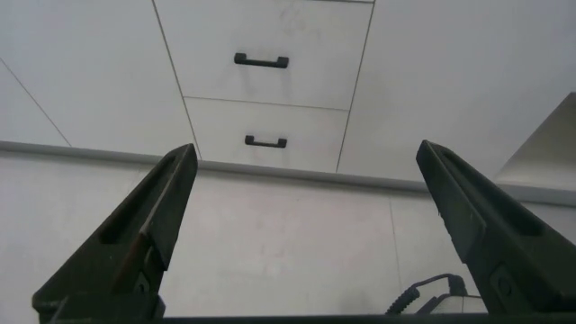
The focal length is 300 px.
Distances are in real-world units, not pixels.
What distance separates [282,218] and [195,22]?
52.8 centimetres

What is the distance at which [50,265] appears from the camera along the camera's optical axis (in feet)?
2.400

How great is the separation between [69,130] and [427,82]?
889 millimetres

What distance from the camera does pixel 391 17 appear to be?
0.488 meters

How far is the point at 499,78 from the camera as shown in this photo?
553 millimetres

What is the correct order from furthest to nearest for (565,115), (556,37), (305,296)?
(565,115) > (305,296) > (556,37)

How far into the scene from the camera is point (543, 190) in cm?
82.2

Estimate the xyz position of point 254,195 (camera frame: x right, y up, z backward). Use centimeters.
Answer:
(-9.4, -8.3, -87.6)

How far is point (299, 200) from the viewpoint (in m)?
0.869

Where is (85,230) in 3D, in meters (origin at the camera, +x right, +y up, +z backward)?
(-0.543, -0.170, -0.791)

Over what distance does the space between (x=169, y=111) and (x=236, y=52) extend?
0.240m

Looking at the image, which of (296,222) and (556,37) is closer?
(556,37)

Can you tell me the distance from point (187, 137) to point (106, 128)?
0.708ft

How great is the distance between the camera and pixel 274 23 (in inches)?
20.28

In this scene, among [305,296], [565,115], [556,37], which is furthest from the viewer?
[565,115]

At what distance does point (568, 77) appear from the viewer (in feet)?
1.782

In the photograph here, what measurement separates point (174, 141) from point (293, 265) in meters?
0.449

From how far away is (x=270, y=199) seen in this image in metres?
0.869

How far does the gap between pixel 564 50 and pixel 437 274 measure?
1.766 ft

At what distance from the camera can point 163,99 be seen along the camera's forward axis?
2.206 ft

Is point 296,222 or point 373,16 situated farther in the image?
point 296,222

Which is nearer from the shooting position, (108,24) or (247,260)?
(108,24)

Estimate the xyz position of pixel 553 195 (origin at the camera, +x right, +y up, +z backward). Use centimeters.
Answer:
(78.0, -8.0, -84.5)
